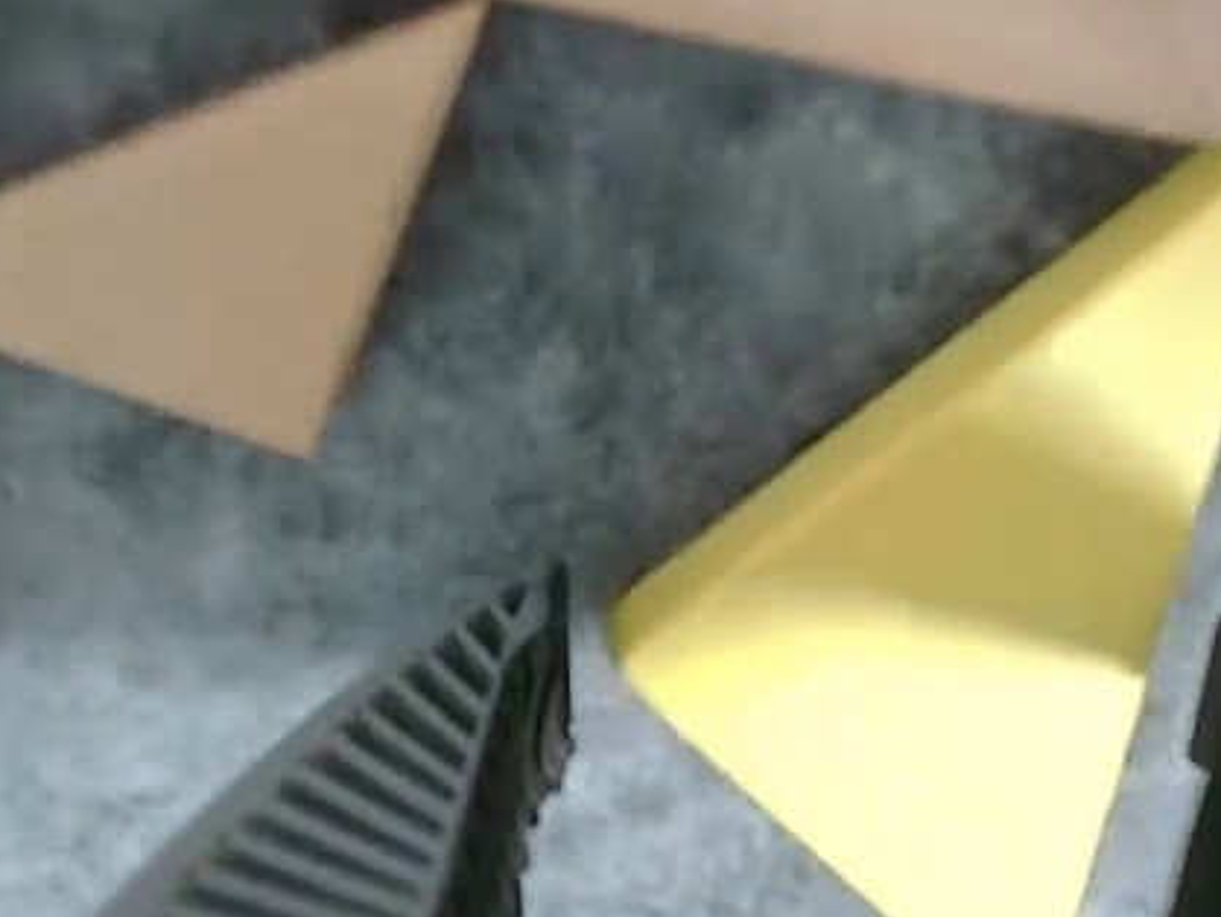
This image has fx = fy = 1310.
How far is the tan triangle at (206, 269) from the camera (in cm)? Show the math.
True size: about 2.6 cm
Endpoints: (146, 128), (283, 451)
Apparent size = sqrt((283 - 146)^2 + (451 - 128)^2) = 351 px
Distance = focal length * true size / apparent size = 1310 * 2.6 / 351 = 9.7 cm
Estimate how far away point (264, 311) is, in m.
0.099
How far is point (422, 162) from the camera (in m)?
0.098
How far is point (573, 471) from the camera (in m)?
0.120
